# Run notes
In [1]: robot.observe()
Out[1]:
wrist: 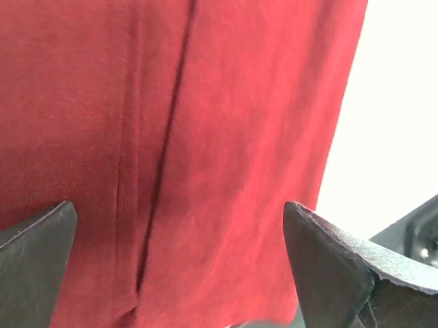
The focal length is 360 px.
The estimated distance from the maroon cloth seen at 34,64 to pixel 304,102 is 13.6 cm.
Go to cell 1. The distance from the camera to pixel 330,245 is 10.0 cm.
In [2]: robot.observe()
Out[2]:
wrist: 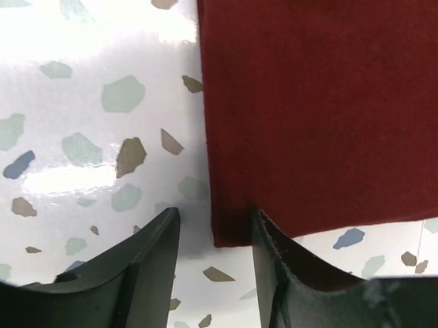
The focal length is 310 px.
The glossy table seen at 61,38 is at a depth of 12.4 cm.
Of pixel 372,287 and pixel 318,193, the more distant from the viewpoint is pixel 318,193.
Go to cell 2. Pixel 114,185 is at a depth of 14.4 cm.
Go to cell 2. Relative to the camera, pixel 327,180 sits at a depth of 15.7 cm.
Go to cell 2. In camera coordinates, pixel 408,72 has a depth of 14.6 cm.
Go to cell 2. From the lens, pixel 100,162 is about 14.0 cm away.
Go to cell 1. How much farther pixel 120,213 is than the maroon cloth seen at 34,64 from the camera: 3.8 cm.
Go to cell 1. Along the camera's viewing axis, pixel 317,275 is 11.0 cm out.
